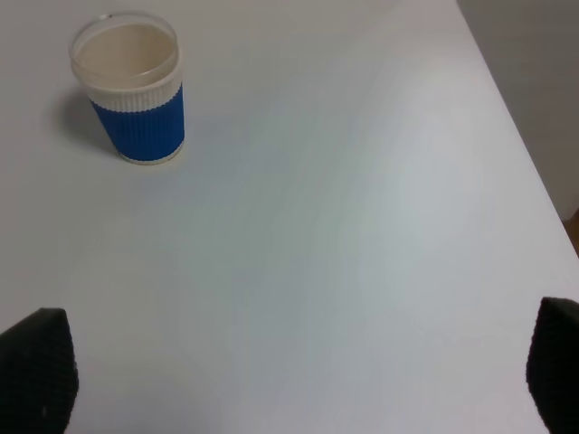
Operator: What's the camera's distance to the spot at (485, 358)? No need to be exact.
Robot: Roughly 15 inches.
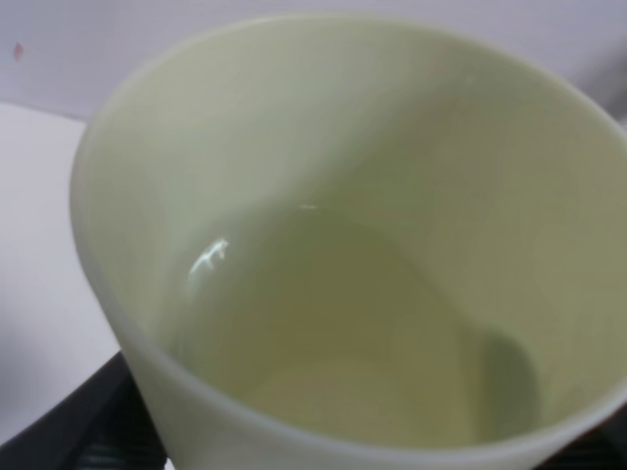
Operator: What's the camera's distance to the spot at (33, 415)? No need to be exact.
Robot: Roughly 12 inches.
